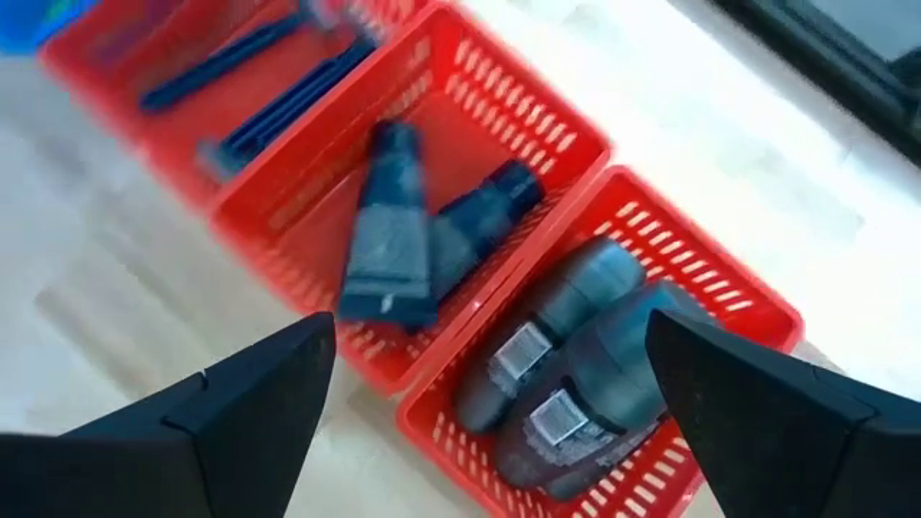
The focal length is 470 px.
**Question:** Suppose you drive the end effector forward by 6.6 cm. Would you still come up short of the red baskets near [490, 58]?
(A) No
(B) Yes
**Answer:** (B) Yes

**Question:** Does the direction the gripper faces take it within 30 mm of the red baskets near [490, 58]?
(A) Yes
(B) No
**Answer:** (B) No

